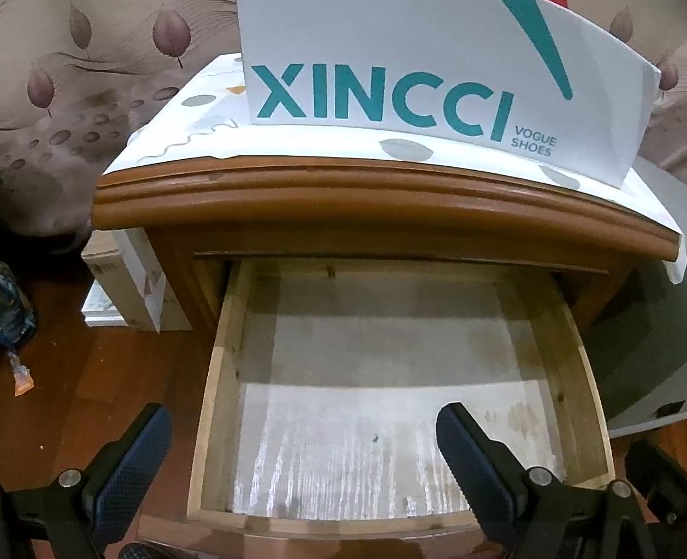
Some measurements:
real distance the white shoe box at pixel (443,53) to the wooden nightstand at pixel (382,202): 10.0 cm.
the wooden nightstand at pixel (382,202) distance to camera: 17.1 cm.
point (427,254) / point (418,220) distance: 6.7 cm.
the white shoe box at pixel (443,53) distance from viewpoint: 15.7 cm.
